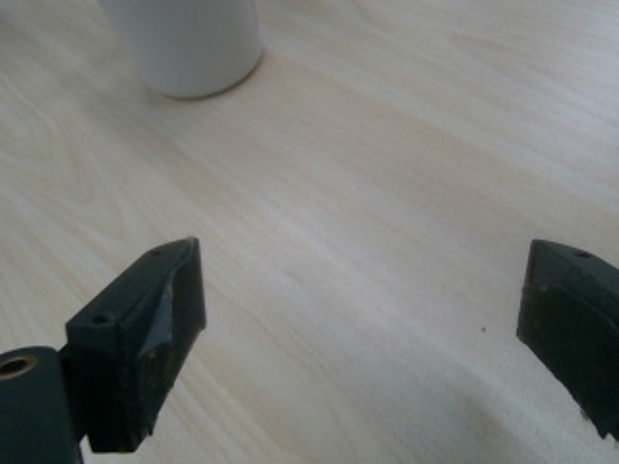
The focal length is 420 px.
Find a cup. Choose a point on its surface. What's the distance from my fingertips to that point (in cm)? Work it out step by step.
Where the fingertips would meet: at (355, 256), depth ≈ 11.2 cm
Cup: at (186, 45), depth ≈ 19.6 cm
Ahead = object depth − fingertip depth = 19.6 − 11.2 = 8.4 cm
Right of the fingertips ≈ -7.2 cm
Down from the fingertips ≈ -9.4 cm
Distance = √(ahead² + right² + down²) = √(8.4² + (-7.2)² + (-9.4)²) = 14.5 cm
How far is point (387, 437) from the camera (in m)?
0.126
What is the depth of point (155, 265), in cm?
8.4
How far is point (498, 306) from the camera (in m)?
0.143
